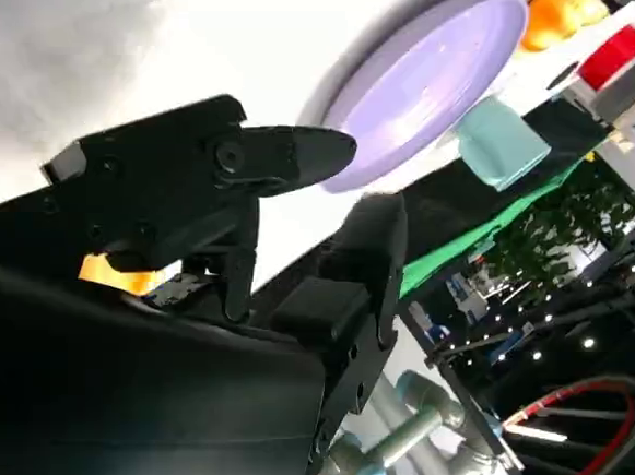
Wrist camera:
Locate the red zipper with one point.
I can't spot any red zipper.
From where the camera stands, is the plate or point <267, 43> closer?
point <267, 43>
How much deeper does point <425, 95> sit in the image than point <21, 170>?
19.1cm
In this picture, how far from the camera is point <566, 309>?
458.5cm
Between point <434, 106> and the mug, which is nearer the lens?
point <434, 106>
